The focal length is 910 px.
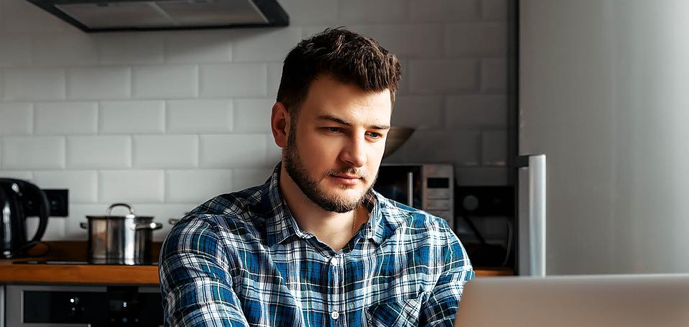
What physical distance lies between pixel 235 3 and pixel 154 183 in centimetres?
73

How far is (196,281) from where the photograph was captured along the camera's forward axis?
1336 millimetres

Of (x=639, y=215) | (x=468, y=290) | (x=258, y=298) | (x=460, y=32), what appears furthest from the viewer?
(x=460, y=32)

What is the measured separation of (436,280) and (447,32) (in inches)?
65.6

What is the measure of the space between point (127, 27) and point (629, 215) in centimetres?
176

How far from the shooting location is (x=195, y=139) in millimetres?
3151

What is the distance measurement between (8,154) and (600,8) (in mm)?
2038

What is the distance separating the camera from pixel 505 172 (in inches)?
121

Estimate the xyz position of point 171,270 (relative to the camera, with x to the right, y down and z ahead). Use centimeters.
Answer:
(-27, 16, 138)

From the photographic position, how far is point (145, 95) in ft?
10.4

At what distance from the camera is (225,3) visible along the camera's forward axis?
281 cm

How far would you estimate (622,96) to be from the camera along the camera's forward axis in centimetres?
243

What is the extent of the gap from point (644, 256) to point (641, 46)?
54cm

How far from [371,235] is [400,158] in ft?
5.02

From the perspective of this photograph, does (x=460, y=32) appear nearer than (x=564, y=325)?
No

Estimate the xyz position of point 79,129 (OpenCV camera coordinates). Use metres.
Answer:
(-0.94, -0.12, 3.18)

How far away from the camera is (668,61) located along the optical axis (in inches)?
95.4

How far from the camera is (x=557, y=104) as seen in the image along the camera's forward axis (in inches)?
97.8

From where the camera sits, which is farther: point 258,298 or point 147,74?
point 147,74

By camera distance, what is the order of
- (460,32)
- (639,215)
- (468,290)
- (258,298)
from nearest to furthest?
(468,290), (258,298), (639,215), (460,32)

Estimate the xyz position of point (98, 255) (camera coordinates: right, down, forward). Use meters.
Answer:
(-0.78, 0.29, 2.82)

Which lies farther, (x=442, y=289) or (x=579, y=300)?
(x=442, y=289)

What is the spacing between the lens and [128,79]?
3187 millimetres
